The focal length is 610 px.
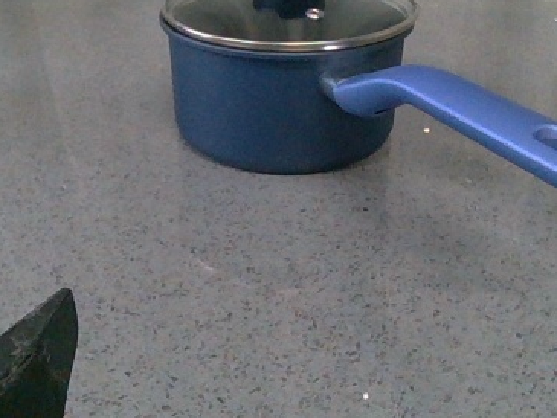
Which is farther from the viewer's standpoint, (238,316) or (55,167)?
(55,167)

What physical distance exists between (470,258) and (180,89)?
0.210 metres

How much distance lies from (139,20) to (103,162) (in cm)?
31.8

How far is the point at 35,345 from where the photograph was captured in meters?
0.084

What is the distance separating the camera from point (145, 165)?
1.313ft

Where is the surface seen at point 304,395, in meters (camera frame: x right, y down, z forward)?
(0.011, 0.076, 0.253)

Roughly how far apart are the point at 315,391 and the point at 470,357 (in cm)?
7.1

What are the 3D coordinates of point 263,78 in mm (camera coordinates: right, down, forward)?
(-9, -76, 351)

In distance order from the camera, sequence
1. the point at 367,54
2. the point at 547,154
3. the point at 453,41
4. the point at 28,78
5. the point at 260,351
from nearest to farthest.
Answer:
the point at 547,154, the point at 260,351, the point at 367,54, the point at 28,78, the point at 453,41

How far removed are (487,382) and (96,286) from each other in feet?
0.613

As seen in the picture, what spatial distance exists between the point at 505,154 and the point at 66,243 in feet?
0.751

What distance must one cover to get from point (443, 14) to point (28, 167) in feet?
1.635

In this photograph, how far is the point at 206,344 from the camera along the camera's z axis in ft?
0.900

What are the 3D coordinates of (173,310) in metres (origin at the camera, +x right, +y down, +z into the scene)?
(-0.050, 0.048, 0.291)

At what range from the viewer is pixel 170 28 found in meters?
0.370

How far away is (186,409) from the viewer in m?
0.246

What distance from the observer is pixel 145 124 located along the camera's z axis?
17.74 inches

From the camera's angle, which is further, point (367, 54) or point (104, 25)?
point (104, 25)

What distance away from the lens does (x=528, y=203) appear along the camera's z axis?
1.213 ft

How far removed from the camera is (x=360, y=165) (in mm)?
403

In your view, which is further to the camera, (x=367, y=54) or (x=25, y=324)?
(x=367, y=54)

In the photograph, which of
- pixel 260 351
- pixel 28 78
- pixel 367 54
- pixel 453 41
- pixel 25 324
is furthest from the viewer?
pixel 453 41

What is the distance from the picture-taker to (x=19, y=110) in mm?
470
